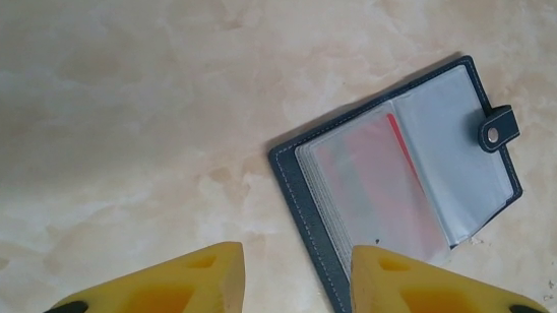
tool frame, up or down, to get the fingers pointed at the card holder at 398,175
down
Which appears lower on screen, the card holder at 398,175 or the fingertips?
the fingertips
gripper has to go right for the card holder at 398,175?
yes
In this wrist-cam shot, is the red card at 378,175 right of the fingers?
yes
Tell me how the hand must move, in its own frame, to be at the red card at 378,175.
right: 1.7 inches, then down: 2.0 inches, then forward: 4.4 inches
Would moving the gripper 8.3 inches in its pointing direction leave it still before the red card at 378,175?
no
